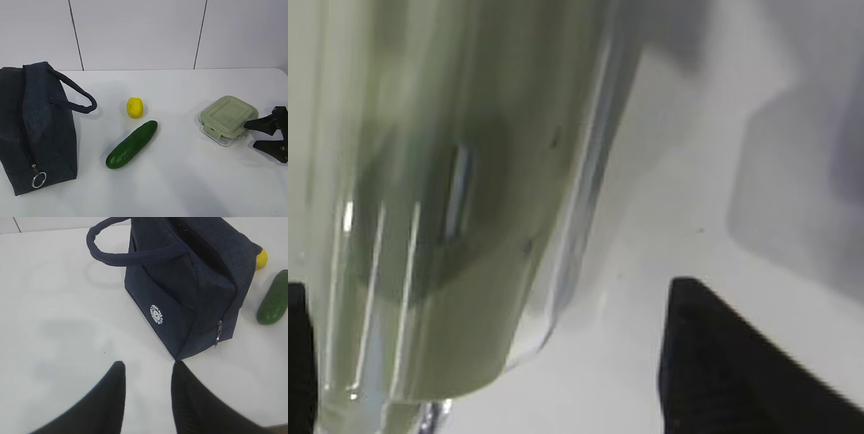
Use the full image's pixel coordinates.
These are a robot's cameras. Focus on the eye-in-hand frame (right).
Q1. Is the pointing axis of your fingers within 20 mm of the lunch box near (409,123)?
A1. No

Q2. Tell me the along-axis distance from the gripper's tips to the lunch box near (409,123). (Unit: mm)
A2. 15

